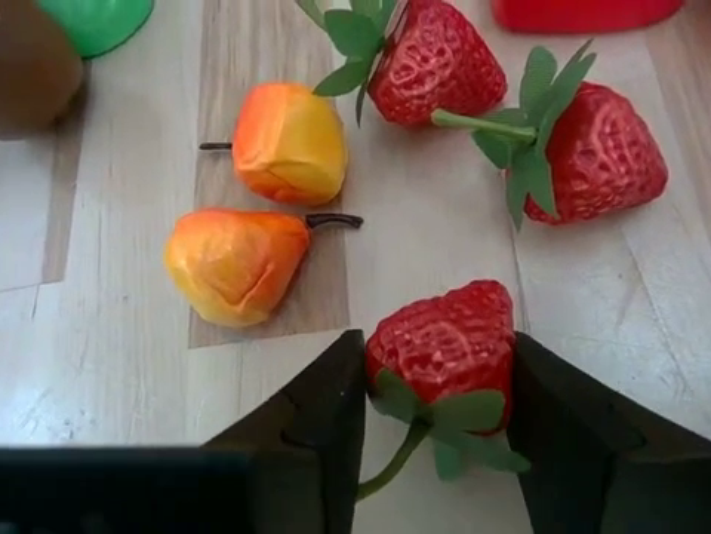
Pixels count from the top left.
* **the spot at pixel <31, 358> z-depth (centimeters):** 14.8
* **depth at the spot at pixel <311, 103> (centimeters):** 11.6
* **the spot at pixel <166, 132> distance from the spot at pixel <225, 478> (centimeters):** 14.7
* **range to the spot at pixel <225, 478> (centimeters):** 3.6
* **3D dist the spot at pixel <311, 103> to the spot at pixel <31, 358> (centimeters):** 11.2
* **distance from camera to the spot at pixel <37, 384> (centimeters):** 14.5
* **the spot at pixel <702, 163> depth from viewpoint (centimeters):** 11.0
